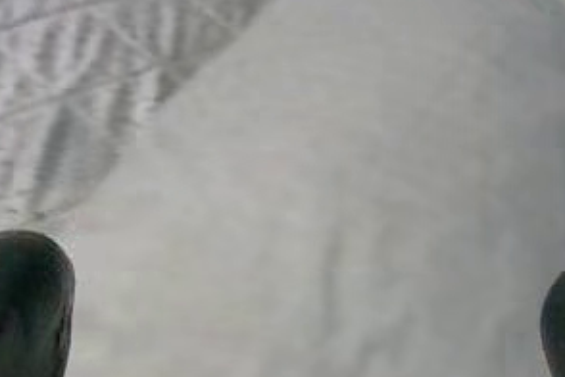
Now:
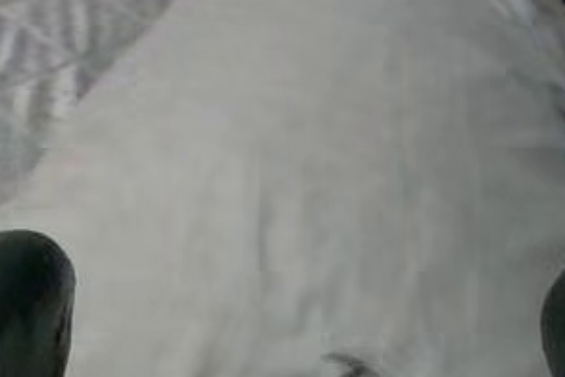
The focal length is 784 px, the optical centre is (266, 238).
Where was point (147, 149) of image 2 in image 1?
[218, 169]
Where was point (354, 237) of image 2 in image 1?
[427, 280]
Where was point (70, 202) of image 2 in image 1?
[136, 220]
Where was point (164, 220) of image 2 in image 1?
[229, 247]
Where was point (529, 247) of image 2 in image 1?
out of view
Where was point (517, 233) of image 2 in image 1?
out of view
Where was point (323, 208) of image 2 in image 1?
[396, 246]
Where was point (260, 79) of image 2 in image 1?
[341, 103]
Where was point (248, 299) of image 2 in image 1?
[310, 338]
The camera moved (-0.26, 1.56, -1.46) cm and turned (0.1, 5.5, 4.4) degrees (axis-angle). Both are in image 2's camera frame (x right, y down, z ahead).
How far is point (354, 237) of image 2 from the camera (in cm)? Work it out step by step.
Match in image 1: (427, 280)
Lens distortion: small
Corrected for the turn = (427, 280) rotated by (-0.1, -5.5, -4.4) degrees = (353, 271)
Parallax in y = 271 - 237 = 34 px
Pixels from centre = 271 - 238 = 33 px
Depth = (focal length * move down - pixels from centre * move ahead) / parallax = (784 * 1.56 - 33 * (-1.46)) / 34 = (1223.04 - (-48.18)) / 34 = 1271.22 / 34 = 37.4 cm
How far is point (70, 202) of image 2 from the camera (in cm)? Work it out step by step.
Match in image 1: (136, 220)
Lens distortion: small
Corrected for the turn = (136, 220) rotated by (-0.1, -5.5, -4.4) degrees = (56, 234)
Parallax in y = 234 - 202 = 32 px
Pixels from centre = 234 - 238 = -4 px
Depth = (focal length * move down - pixels from centre * move ahead) / parallax = (784 * 1.56 - (-4) * (-1.46)) / 32 = (1223.04 - 5.84) / 32 = 1217.2 / 32 = 38.0 cm
